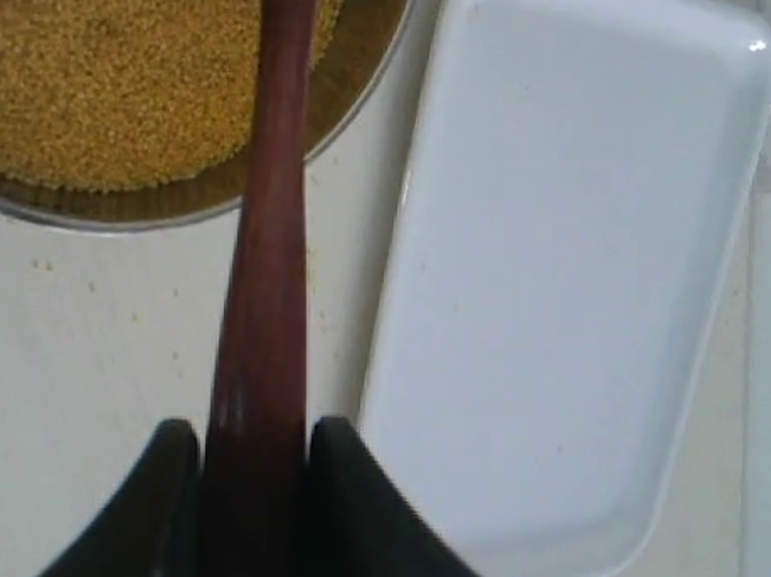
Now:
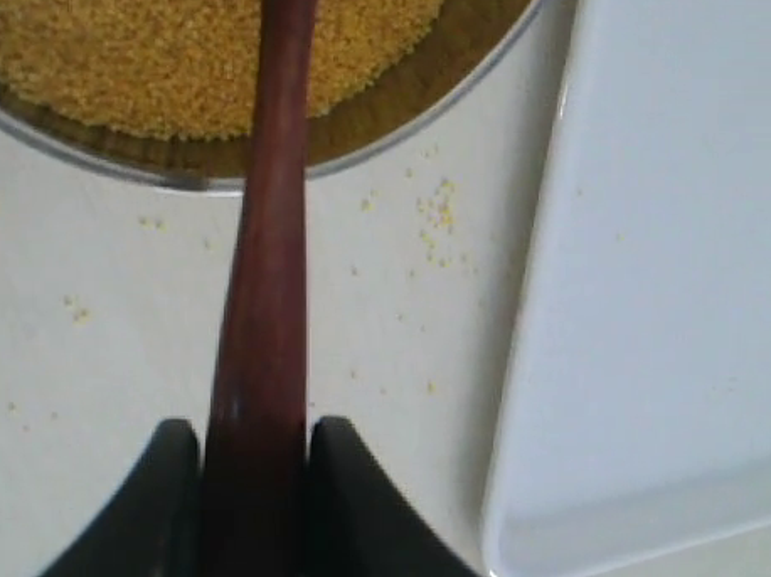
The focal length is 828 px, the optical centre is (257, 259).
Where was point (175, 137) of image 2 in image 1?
[63, 187]
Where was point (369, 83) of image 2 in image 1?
[230, 155]
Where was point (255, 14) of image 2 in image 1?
[136, 91]
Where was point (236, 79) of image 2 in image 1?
[118, 144]
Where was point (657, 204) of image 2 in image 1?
[489, 279]
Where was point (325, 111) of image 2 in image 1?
[192, 176]
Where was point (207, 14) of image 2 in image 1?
[96, 89]
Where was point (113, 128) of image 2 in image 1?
[9, 176]
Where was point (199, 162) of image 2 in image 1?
[84, 208]
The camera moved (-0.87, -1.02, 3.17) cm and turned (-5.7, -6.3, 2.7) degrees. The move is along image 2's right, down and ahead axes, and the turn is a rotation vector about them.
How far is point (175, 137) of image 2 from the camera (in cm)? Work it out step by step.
Match in image 1: (63, 187)
Lens distortion: small
Corrected for the turn = (63, 187) rotated by (5.7, 6.3, -2.7) degrees = (150, 112)
Parallax in x = 150 - 175 = -25 px
Pixels from centre = 150 - 257 = -107 px
Depth = (focal length * move right - pixels from centre * move ahead) / parallax = (828 * (-0.87) - (-107) * 3.17) / (-25) = (-720.36 - (-339.19)) / (-25) = -381.17 / (-25) = 15.2 cm
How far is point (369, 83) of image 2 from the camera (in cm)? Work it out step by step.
Match in image 1: (230, 155)
Lens distortion: small
Corrected for the turn = (230, 155) rotated by (5.7, 6.3, -2.7) degrees = (315, 69)
Parallax in x = 315 - 369 = -54 px
Pixels from centre = 315 - 257 = 58 px
Depth = (focal length * move right - pixels from centre * move ahead) / parallax = (828 * (-0.87) - 58 * 3.17) / (-54) = (-720.36 - 183.86) / (-54) = -904.22 / (-54) = 16.7 cm
